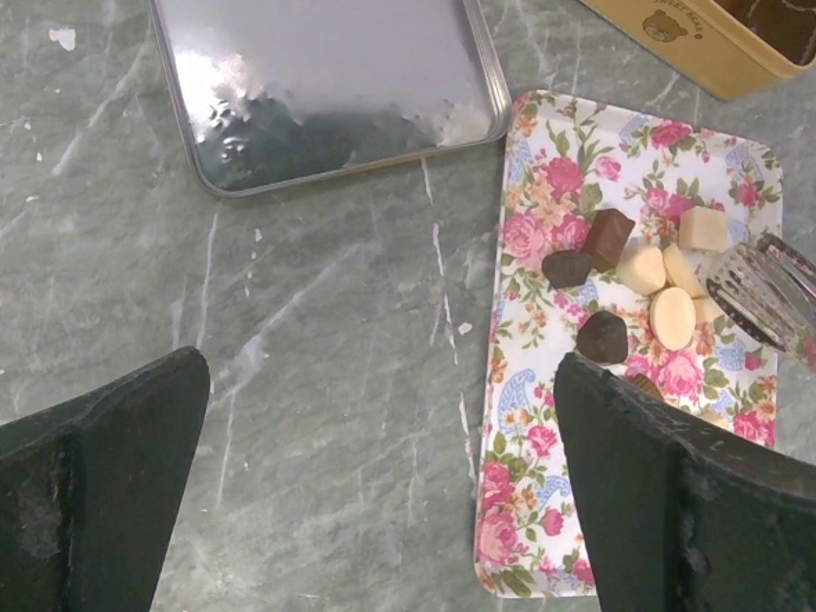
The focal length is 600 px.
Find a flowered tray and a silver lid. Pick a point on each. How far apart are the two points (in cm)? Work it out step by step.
Flowered tray: at (596, 155), depth ≈ 38.3 cm
Silver lid: at (336, 79), depth ≈ 33.6 cm
Difference in the image plane ≈ 16.5 cm
Depth difference = 38.3 - 33.6 = 4.7 cm
Total distance = √(difference in the image plane² + depth difference²) = √(16.5² + 4.7²) = 17.2 cm
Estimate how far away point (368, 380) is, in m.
0.33
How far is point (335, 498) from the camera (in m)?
0.32
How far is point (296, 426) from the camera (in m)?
0.32
